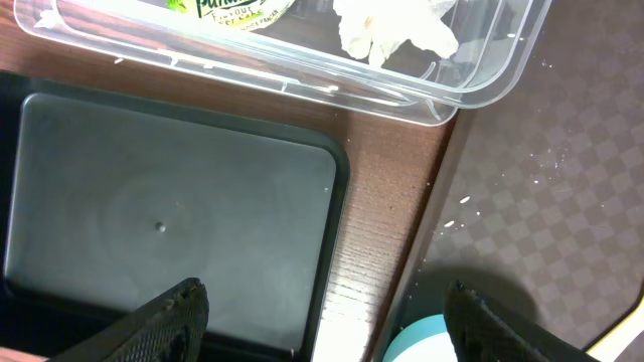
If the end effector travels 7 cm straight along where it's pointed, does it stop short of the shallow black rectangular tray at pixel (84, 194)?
Yes.

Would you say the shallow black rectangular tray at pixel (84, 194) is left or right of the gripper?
Left.

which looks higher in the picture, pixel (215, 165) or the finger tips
Pixel (215, 165).

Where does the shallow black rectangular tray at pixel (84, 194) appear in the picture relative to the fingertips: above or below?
Above.

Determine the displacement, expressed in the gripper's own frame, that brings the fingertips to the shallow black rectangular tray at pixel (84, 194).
Left by 18.9 cm / down by 4.9 cm / forward by 15.3 cm.

